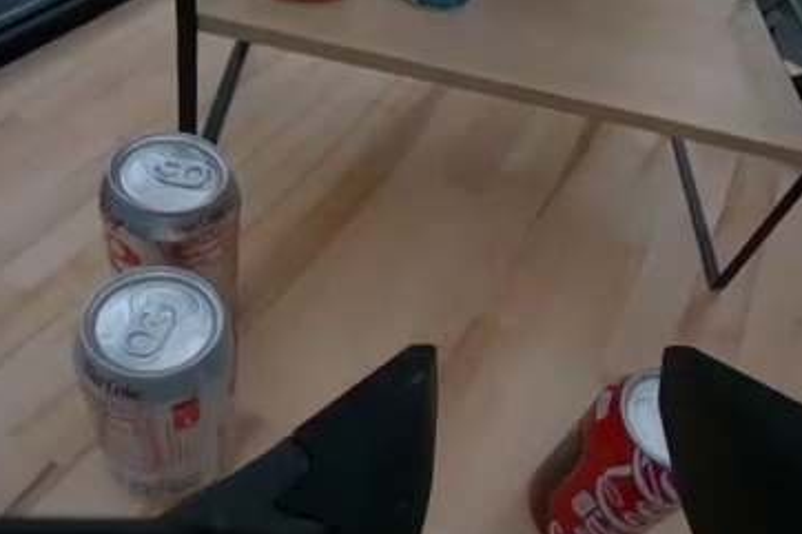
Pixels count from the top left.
[request] Which direction, left or right, aligns the end effector with the red can located at (608, 468)?
[reply] right
[request] up or down in the cam view to aim at the red can located at (608, 468)
[reply] down
[request] How far forward along the approach axis does the red can located at (608, 468) sit relative to the gripper's fingertips? [centimeters]
[reply] 18.6
